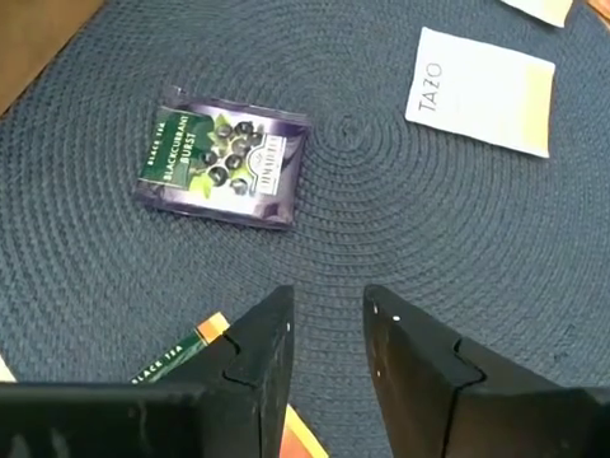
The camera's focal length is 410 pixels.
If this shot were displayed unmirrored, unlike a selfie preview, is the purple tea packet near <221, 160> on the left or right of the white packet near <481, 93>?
left
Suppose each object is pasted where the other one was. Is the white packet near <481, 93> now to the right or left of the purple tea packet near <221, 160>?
left
